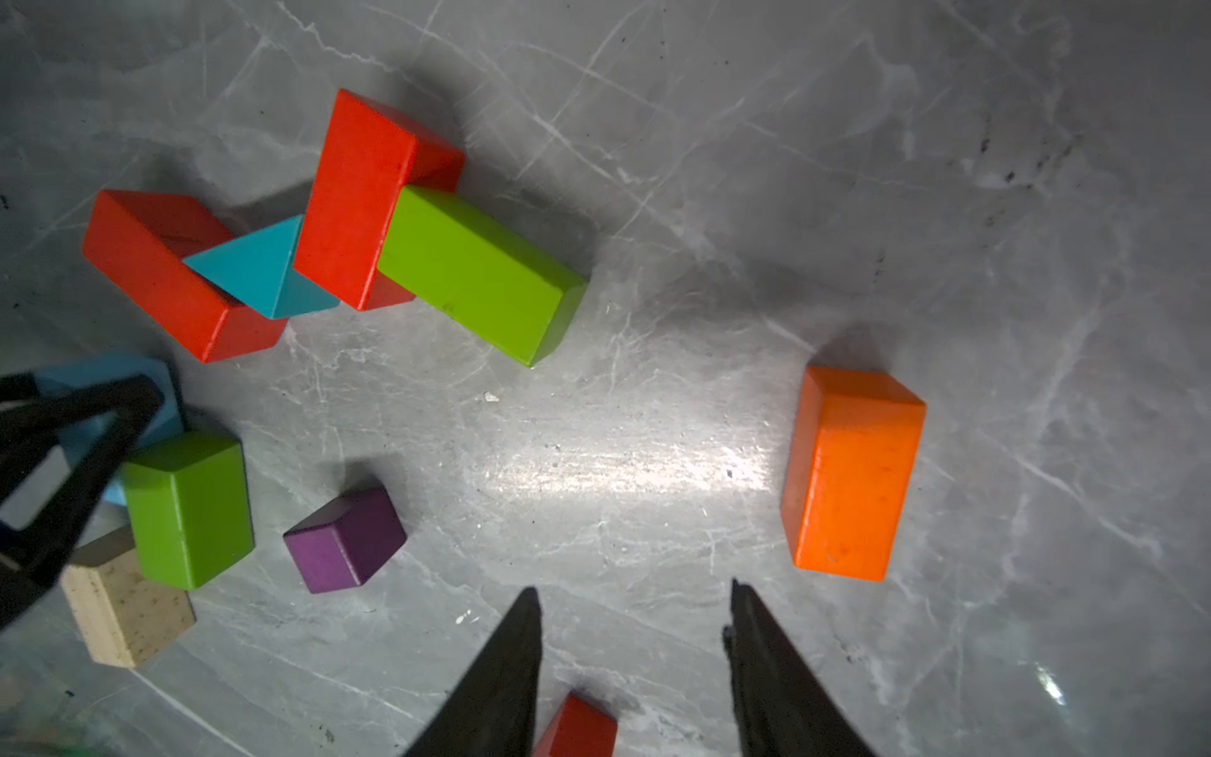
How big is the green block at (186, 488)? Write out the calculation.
Real span ~ 6.8 cm
Edges: (176, 437), (206, 582)
Span in the image = sqrt((206 - 176)**2 + (582 - 437)**2) = 148 px
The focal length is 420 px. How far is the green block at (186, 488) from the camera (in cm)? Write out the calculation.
Distance = focal length * real span / span in the image = 420 * 6.8 / 148 = 19.3 cm
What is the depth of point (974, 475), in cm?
15.6
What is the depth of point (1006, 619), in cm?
16.7
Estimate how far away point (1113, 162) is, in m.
0.127
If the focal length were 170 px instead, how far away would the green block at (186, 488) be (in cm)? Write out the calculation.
Distance = focal length * real span / span in the image = 170 * 6.8 / 148 = 7.8 cm
